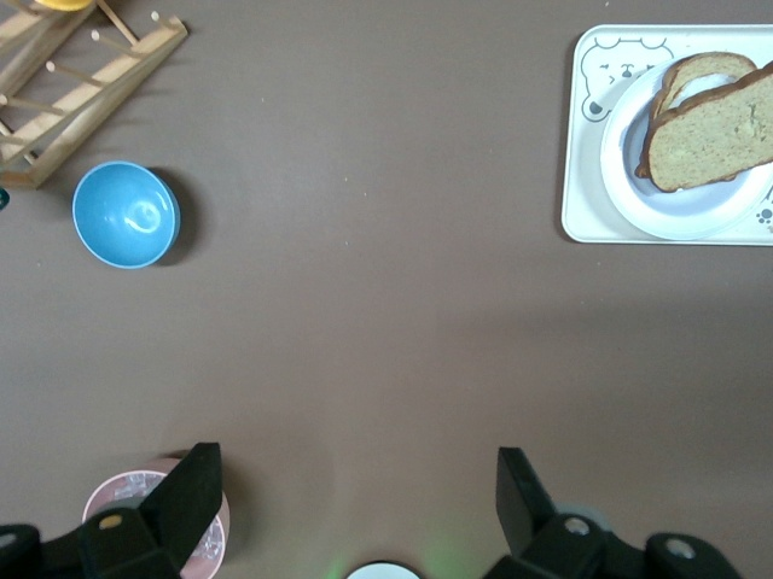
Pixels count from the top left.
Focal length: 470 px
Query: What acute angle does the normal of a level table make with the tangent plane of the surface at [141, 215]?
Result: 85°
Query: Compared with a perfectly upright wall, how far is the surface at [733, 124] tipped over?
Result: 63°
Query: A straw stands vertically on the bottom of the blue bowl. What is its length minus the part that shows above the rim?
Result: 0.034 meters
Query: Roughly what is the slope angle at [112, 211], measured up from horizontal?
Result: 28°
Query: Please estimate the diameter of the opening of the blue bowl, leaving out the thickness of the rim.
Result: 0.123 meters
